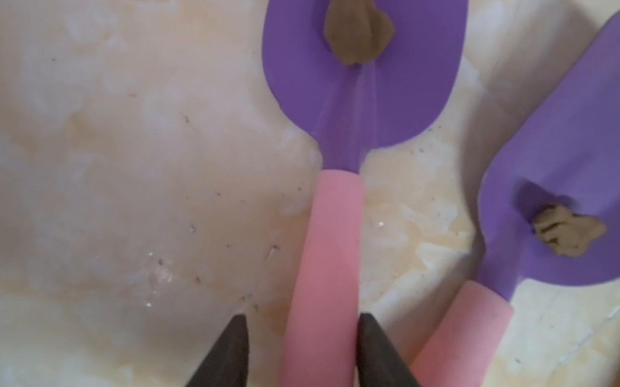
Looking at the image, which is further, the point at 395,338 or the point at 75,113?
the point at 395,338

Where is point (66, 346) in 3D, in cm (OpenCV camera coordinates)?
(-9.2, 5.4, 10.6)

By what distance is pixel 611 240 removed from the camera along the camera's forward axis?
11.8 cm

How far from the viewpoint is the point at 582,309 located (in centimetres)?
13.0

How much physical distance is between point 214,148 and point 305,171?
36 mm

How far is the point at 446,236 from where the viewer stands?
0.119 metres

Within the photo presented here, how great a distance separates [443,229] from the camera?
119 mm

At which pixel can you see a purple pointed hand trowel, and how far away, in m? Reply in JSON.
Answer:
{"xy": [416, 50], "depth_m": 0.102}

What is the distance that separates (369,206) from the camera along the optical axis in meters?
0.114

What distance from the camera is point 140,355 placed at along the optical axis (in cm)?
11.0

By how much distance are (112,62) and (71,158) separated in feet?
0.120

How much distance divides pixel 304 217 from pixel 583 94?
0.110 metres

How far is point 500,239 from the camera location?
0.372ft

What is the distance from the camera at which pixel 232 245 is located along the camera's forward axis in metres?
0.109

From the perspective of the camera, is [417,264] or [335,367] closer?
[335,367]

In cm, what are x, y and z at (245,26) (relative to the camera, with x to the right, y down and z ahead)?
(-2.5, -6.0, 10.1)

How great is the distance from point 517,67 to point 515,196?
0.165ft
